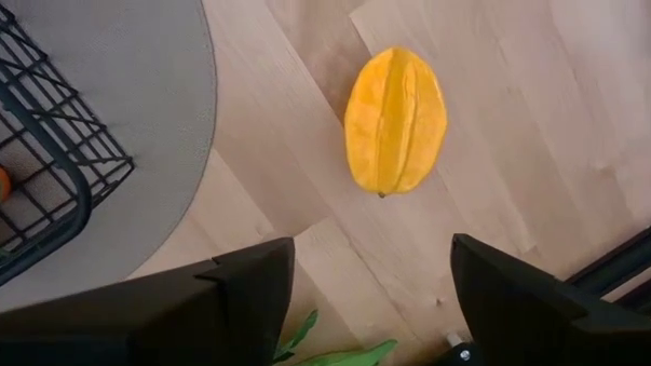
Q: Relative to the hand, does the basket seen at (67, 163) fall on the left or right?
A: left
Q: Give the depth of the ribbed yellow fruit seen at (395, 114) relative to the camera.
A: approximately 226 mm
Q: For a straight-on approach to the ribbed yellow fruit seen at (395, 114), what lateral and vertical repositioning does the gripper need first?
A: right by 31 mm, then up by 25 mm
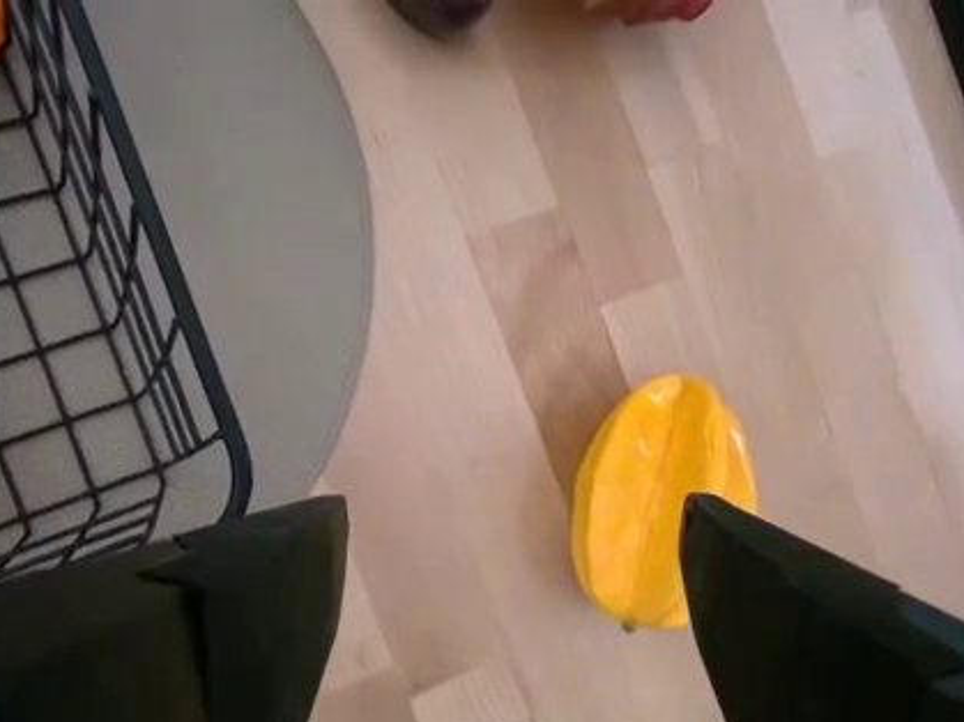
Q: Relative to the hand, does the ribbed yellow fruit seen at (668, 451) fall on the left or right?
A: right
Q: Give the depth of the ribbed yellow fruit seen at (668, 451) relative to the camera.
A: approximately 284 mm
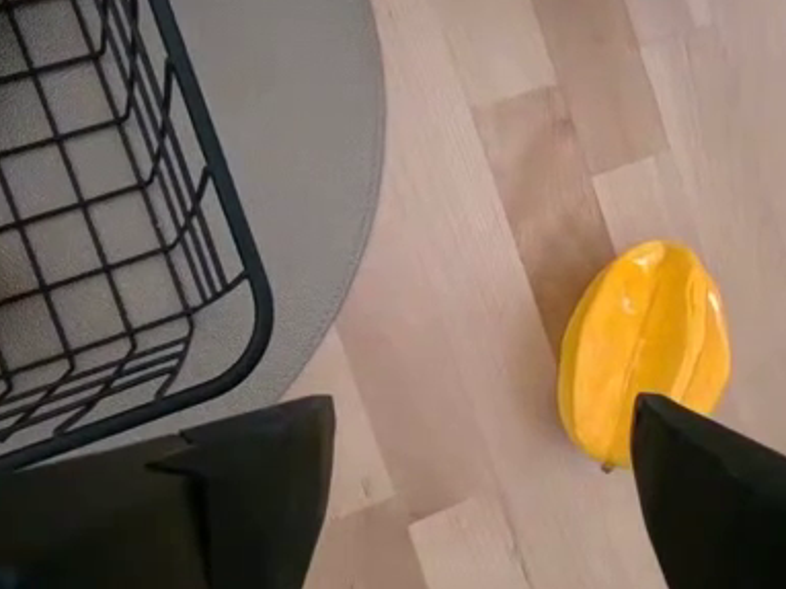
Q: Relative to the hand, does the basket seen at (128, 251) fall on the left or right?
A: left
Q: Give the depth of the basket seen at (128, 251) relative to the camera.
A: approximately 280 mm
